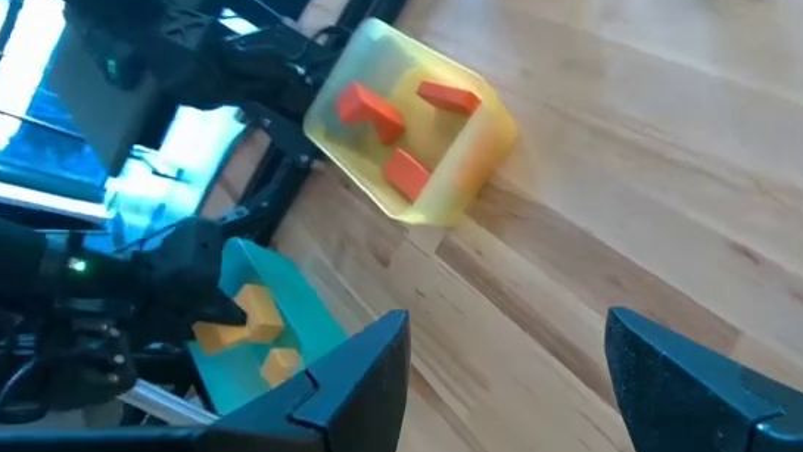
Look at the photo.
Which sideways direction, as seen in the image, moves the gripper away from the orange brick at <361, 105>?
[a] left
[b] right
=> [b]
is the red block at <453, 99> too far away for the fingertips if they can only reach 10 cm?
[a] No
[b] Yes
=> [b]
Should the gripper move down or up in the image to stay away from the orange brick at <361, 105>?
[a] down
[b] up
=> [a]
